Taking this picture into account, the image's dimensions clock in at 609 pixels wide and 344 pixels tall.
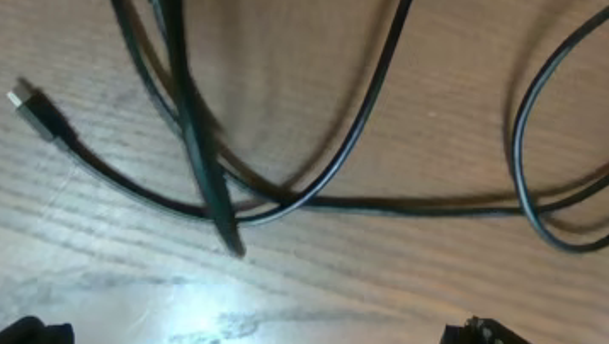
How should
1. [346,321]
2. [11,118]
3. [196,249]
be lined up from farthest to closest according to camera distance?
[346,321]
[196,249]
[11,118]

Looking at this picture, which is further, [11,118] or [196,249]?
[196,249]

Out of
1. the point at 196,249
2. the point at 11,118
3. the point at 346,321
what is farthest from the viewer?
the point at 346,321

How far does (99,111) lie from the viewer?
22.1 centimetres

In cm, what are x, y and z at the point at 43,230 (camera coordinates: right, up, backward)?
(-11.3, -2.5, -23.1)

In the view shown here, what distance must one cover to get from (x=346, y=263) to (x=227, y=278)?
2.19 inches

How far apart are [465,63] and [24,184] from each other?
0.196 m

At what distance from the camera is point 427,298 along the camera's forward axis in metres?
0.275

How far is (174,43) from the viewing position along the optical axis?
217 millimetres

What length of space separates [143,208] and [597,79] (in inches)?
8.36

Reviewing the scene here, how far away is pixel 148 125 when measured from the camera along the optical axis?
0.745 feet

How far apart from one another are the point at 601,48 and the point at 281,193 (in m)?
0.158

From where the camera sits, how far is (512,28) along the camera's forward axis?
246mm

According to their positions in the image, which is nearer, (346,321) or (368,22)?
(368,22)

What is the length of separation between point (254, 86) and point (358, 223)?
3.13 inches

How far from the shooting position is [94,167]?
8.95 inches

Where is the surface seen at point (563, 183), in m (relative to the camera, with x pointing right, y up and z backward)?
(0.122, -0.005, -0.272)

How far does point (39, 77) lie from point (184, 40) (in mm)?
60

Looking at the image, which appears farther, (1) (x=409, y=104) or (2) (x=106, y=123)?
(1) (x=409, y=104)

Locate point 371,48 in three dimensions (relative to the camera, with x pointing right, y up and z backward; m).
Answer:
(0.028, 0.052, -0.236)

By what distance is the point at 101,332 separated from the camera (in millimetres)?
249

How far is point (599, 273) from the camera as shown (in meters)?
0.290

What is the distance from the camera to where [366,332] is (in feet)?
0.899
